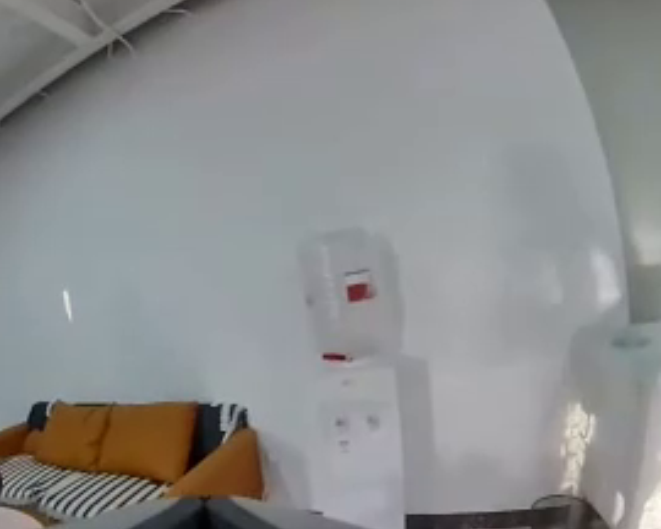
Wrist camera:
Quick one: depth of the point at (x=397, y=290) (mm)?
Maybe 1508 mm.
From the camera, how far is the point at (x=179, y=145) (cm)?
167.6 cm from the camera.
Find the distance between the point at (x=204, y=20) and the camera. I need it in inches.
The depth is 66.2 in.
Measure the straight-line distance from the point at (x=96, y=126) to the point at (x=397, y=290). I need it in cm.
Around 180.7 cm, point to point.
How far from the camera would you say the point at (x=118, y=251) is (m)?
Its depth is about 1.711 m.
